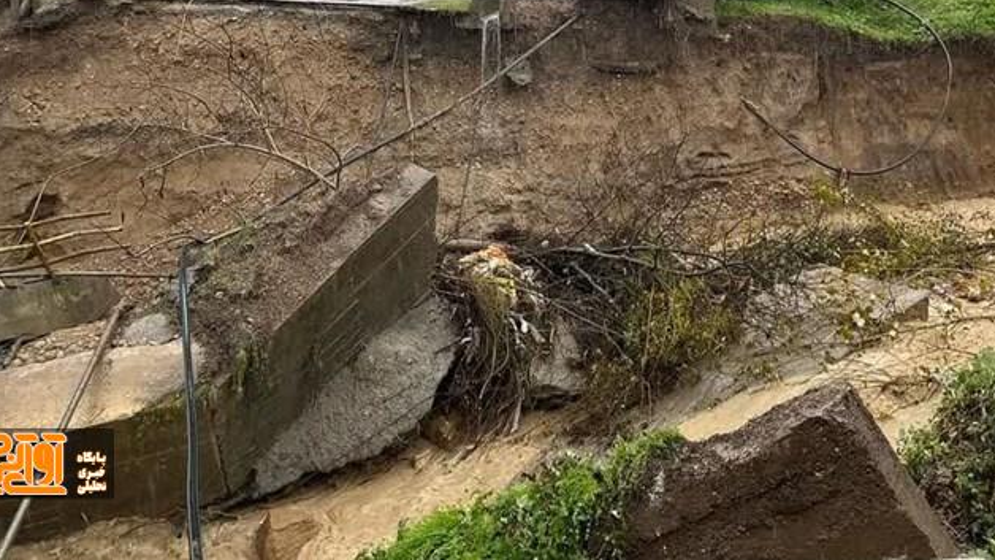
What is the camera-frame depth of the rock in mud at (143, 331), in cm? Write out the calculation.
Edge pixels: (117, 342), (176, 329)
Physical size across the line of sight: about 38.3 cm
Size in pixels = sqrt((176 - 117)^2 + (342 - 329)^2) = 60 px
Focal length: about 1060 px
Distance from the camera = focal length * physical size / size in pixels = 1060 * 38.3 / 60 = 676.6 cm
